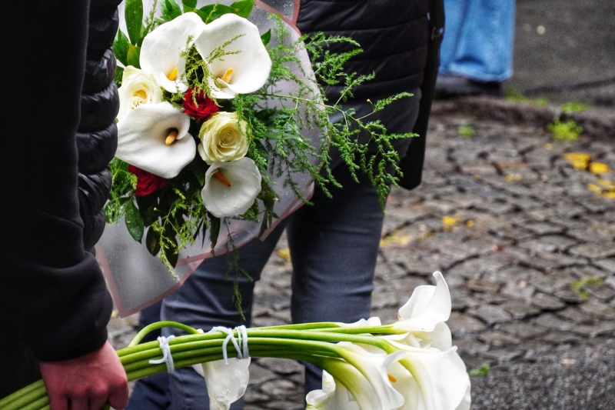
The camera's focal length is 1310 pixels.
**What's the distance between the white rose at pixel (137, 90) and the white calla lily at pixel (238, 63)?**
It's about 0.14m.

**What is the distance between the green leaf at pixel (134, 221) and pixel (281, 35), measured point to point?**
I'd say 0.32m.

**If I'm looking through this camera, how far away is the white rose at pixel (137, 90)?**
I'd estimate 1.71m.

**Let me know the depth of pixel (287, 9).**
1.86m from the camera.

